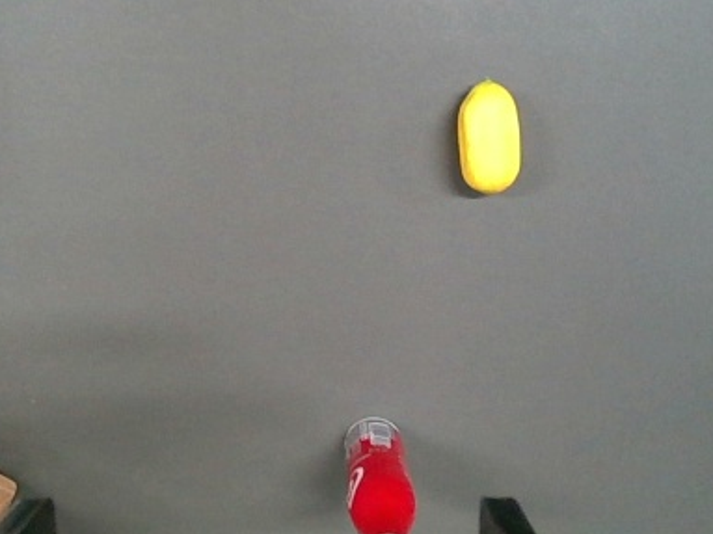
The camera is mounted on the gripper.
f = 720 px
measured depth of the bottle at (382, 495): 520 millimetres
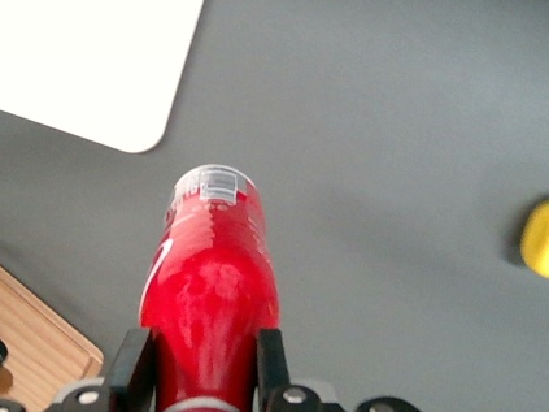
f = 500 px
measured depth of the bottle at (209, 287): 141 millimetres
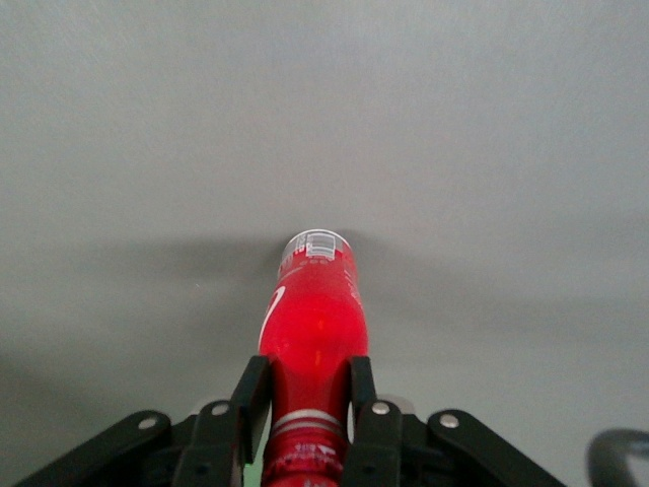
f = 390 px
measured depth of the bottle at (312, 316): 149 millimetres
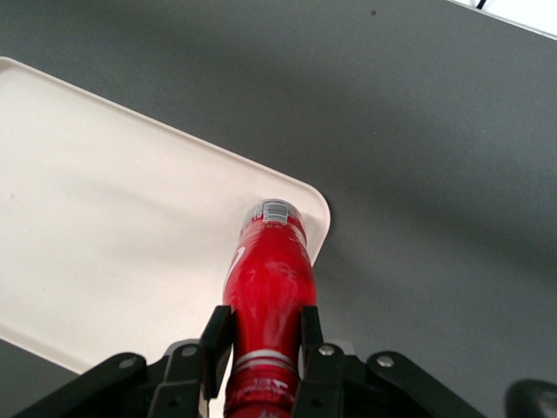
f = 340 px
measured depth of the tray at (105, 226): 329 millimetres
